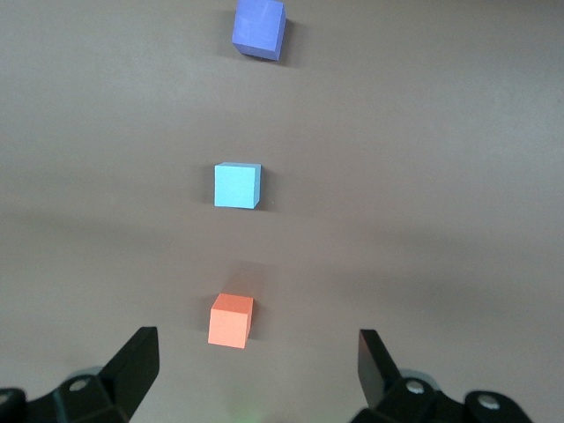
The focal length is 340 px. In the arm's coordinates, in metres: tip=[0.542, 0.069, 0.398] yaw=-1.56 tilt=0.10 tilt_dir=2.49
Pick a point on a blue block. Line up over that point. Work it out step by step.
Blue block: at (236, 186)
Where the gripper would land: (290, 201)
Error right in the image ≈ -0.076 m
Error up in the image ≈ 0.032 m
Image right, in the arm's axes = (cos(yaw), sin(yaw)) = (cos(-1.56), sin(-1.56)) = (0.011, -1.000)
Image up, in the arm's axes = (-sin(yaw), cos(yaw)) = (1.000, 0.011)
Move = error right × image right + error up × image up = -0.076 × (0.011, -1.000) + 0.032 × (1.000, 0.011) = (0.031, 0.076) m
Goal = tip + move = (0.542, 0.069) + (0.031, 0.076) = (0.573, 0.145) m
Length of the move = √(0.031² + 0.076²) = 0.082 m
Lined up already (within 0.02 m)? 0.082 ≥ 0.02, so no
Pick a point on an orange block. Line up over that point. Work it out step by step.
Orange block: at (231, 321)
Where the gripper would land: (290, 201)
Error right in the image ≈ -0.096 m
Error up in the image ≈ -0.190 m
Image right, in the arm's axes = (cos(yaw), sin(yaw)) = (cos(-1.56), sin(-1.56)) = (0.011, -1.000)
Image up, in the arm's axes = (-sin(yaw), cos(yaw)) = (1.000, 0.011)
Move = error right × image right + error up × image up = -0.096 × (0.011, -1.000) + (-0.190) × (1.000, 0.011) = (-0.191, 0.094) m
Goal = tip + move = (0.542, 0.069) + (-0.191, 0.094) = (0.351, 0.163) m
Length of the move = √((-0.191)² + 0.094²) = 0.213 m
Lined up already (within 0.02 m)? 0.213 ≥ 0.02, so no
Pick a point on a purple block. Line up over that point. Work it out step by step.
Purple block: at (260, 27)
Where the gripper would land: (290, 201)
Error right in the image ≈ -0.037 m
Error up in the image ≈ 0.243 m
Image right, in the arm's axes = (cos(yaw), sin(yaw)) = (cos(-1.56), sin(-1.56)) = (0.011, -1.000)
Image up, in the arm's axes = (-sin(yaw), cos(yaw)) = (1.000, 0.011)
Move = error right × image right + error up × image up = -0.037 × (0.011, -1.000) + 0.243 × (1.000, 0.011) = (0.243, 0.040) m
Goal = tip + move = (0.542, 0.069) + (0.243, 0.040) = (0.785, 0.109) m
Length of the move = √(0.243² + 0.040²) = 0.246 m
Lined up already (within 0.02 m)? 0.246 ≥ 0.02, so no
